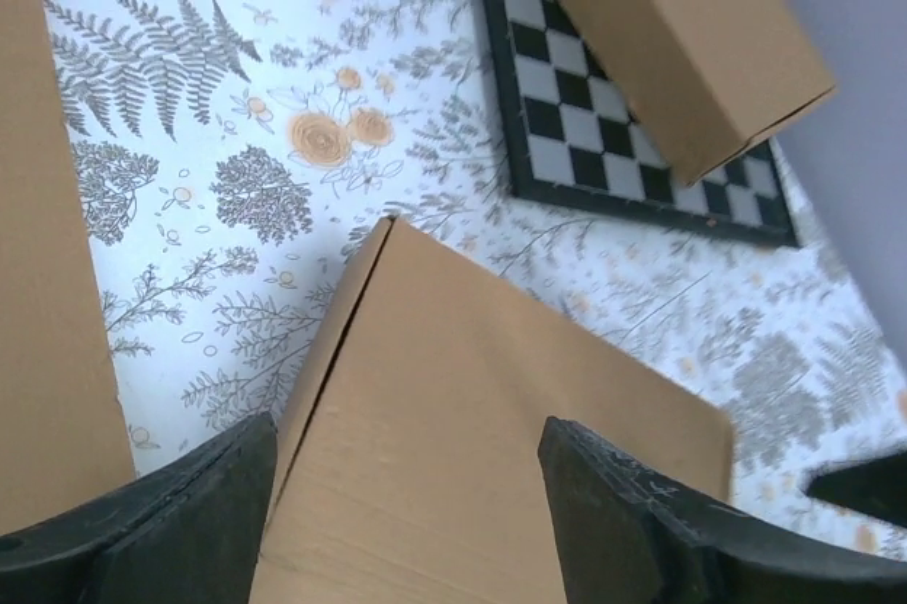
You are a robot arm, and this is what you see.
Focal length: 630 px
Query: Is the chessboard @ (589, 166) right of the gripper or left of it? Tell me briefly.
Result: Right.
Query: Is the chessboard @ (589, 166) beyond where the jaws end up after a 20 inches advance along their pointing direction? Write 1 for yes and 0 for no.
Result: 0
